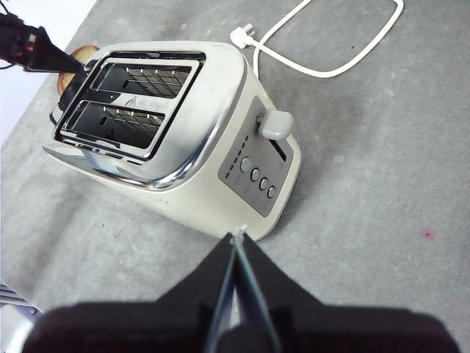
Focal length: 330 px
How far left/right, up/down and in/out from the fingertips is the toaster, in metres?
0.058 m left, 0.012 m up, 0.164 m forward
